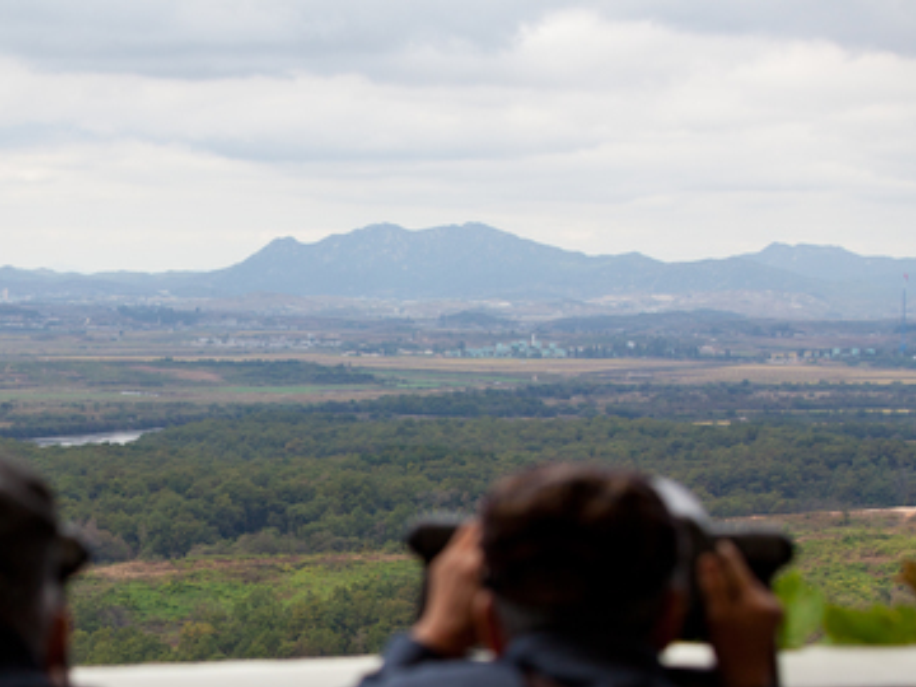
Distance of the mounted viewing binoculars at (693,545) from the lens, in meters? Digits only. 1.938
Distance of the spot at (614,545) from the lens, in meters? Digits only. 1.728
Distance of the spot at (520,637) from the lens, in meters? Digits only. 1.785
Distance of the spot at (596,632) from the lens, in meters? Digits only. 1.760
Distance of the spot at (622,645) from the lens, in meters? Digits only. 1.757
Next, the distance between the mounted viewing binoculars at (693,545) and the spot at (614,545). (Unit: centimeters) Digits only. 24.4
